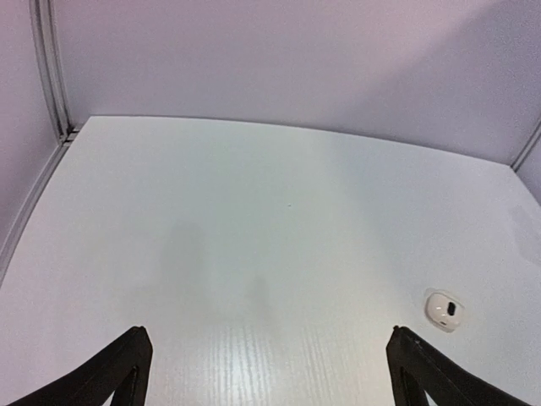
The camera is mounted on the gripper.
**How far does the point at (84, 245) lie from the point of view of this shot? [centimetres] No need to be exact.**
29 cm

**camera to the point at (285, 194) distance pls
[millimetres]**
405 mm

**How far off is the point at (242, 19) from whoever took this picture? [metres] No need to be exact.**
0.39 m

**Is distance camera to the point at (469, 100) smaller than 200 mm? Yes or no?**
No

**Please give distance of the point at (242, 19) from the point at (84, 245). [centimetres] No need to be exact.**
39 cm

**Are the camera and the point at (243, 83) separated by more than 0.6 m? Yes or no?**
No

